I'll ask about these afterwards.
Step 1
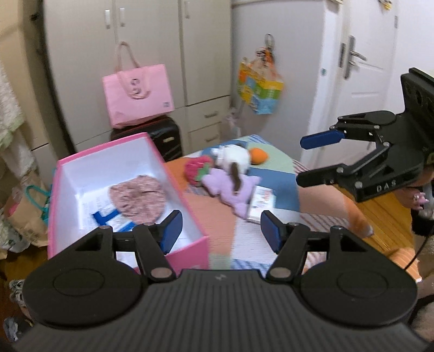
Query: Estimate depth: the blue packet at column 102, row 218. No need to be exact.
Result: 331 millimeters.
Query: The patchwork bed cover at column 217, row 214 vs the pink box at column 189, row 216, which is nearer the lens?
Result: The pink box.
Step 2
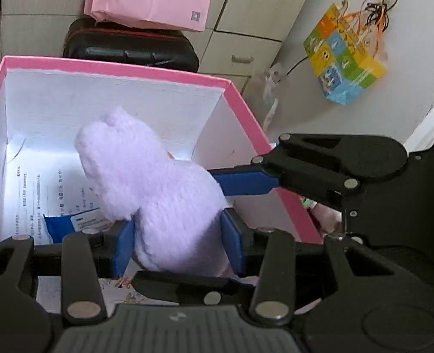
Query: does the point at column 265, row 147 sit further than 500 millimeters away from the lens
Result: No.
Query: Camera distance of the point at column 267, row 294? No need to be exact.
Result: 71 millimeters.
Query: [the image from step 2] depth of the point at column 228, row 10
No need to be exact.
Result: 986 millimeters.
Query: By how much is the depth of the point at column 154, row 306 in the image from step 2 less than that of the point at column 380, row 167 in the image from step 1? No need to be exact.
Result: 73 millimeters.
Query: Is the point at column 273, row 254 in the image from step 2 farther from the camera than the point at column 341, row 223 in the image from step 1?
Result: No.
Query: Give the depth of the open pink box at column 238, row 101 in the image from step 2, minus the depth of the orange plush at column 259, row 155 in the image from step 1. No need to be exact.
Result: -201 millimeters.
